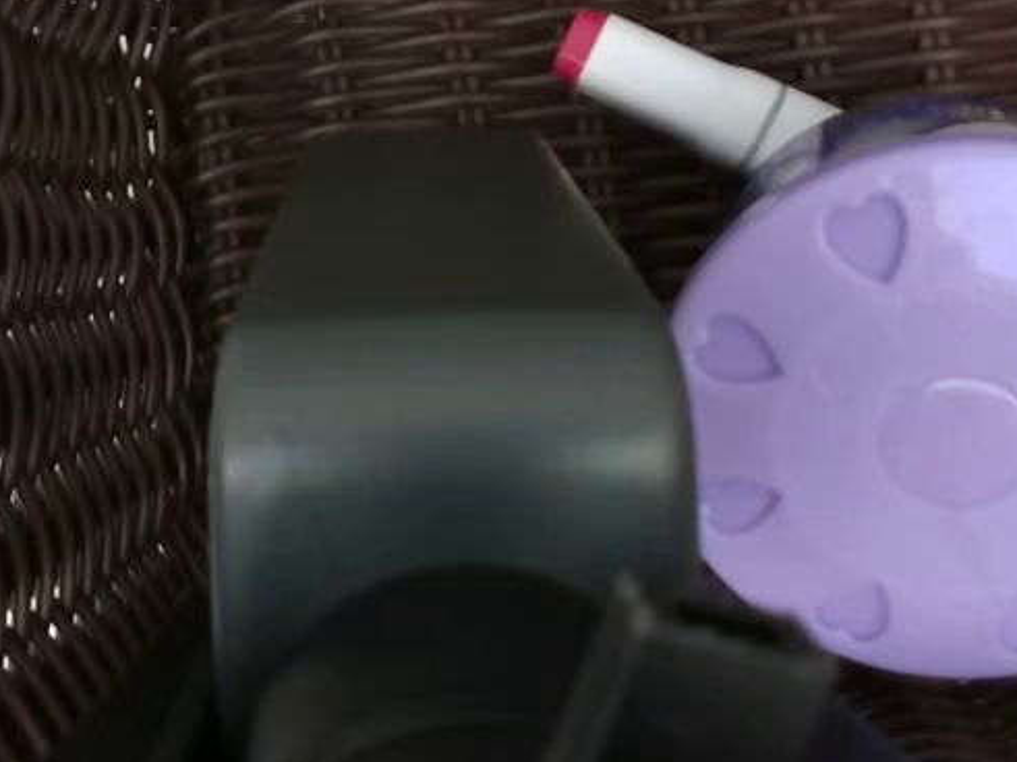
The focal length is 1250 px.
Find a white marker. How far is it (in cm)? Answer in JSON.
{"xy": [678, 92], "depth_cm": 21.8}
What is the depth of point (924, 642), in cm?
16.8
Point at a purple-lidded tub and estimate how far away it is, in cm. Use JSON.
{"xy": [906, 435], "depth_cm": 16.4}
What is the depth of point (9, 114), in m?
0.20
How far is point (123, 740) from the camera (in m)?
0.10
